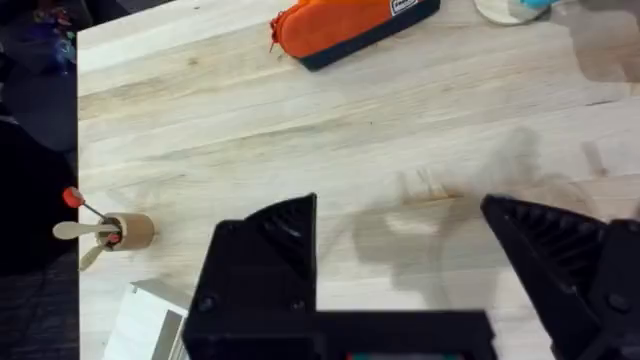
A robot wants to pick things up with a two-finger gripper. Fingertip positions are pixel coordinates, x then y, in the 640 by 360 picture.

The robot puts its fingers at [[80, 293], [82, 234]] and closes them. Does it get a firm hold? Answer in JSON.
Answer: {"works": false, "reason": "finger_hits_object"}

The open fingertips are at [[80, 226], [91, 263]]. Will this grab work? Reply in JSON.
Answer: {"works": false, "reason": "too_narrow"}

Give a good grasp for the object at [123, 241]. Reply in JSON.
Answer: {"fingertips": [[84, 215], [108, 262]]}

